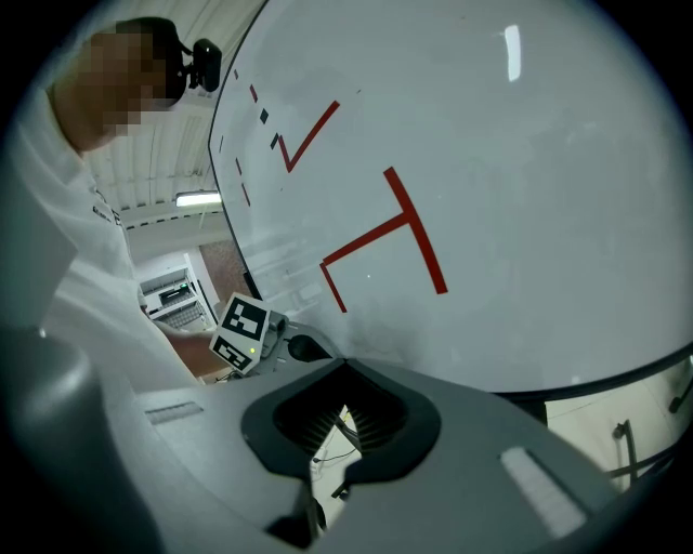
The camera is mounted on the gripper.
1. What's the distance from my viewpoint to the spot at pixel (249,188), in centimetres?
about 30.0 centimetres
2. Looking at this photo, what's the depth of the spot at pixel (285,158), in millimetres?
about 201 millimetres
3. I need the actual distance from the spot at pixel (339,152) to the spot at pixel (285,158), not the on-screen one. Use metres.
about 0.106 metres
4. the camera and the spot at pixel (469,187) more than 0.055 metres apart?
yes
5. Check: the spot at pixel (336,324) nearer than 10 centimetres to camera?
no
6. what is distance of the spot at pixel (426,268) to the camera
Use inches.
about 5.6 inches
